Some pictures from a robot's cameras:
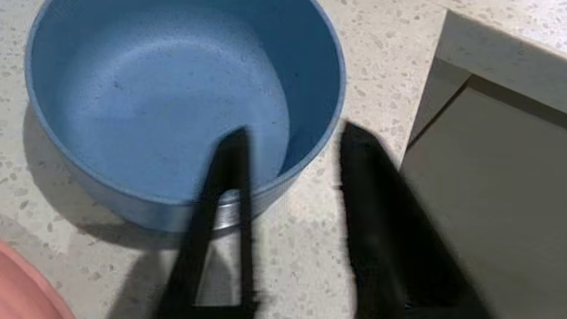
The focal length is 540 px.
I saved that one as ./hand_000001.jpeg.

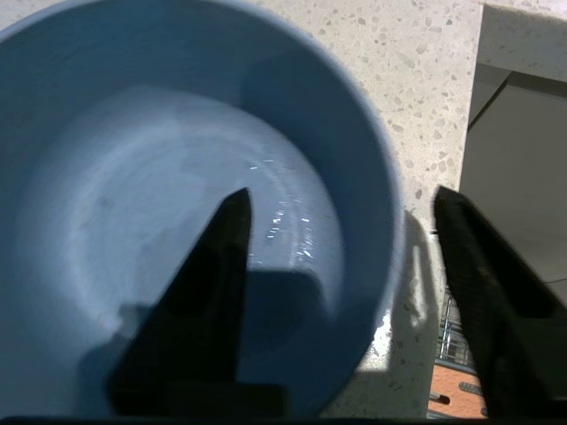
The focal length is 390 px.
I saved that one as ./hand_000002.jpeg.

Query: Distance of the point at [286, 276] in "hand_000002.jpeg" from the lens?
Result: 14.4 centimetres.
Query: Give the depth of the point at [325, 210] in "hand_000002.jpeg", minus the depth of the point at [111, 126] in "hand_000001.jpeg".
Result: -8.2 centimetres.
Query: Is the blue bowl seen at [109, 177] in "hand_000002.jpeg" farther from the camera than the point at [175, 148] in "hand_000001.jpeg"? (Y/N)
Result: N.
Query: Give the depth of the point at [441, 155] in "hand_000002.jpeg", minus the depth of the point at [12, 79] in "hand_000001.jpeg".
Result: -7.9 centimetres.
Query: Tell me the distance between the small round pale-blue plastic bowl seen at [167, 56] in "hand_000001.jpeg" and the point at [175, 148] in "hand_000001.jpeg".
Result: 4.7 centimetres.
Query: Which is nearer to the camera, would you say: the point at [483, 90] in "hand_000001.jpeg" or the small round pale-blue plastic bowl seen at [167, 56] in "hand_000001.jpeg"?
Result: The small round pale-blue plastic bowl seen at [167, 56] in "hand_000001.jpeg".
